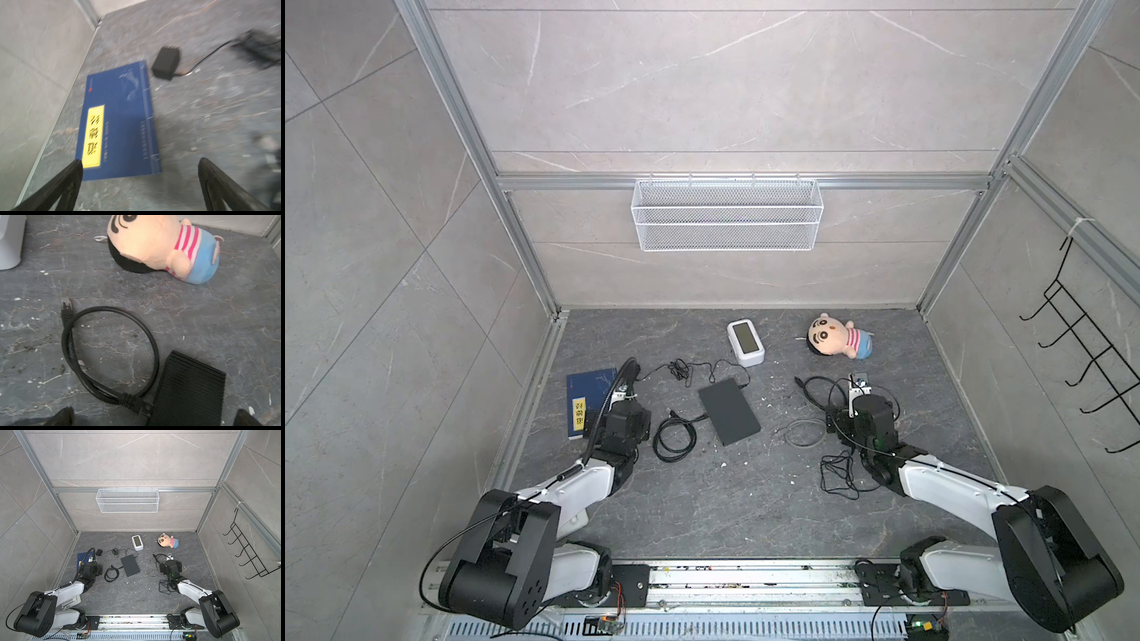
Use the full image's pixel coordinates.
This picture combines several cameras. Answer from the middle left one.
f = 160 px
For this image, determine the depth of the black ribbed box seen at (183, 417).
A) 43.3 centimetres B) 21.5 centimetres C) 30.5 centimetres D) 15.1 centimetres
D)
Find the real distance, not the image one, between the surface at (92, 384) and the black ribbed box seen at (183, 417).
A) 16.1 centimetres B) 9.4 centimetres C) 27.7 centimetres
B)
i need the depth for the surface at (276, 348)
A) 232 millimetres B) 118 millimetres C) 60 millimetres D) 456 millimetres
A)
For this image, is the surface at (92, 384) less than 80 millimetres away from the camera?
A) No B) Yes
A)
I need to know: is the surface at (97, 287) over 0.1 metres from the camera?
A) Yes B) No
A)
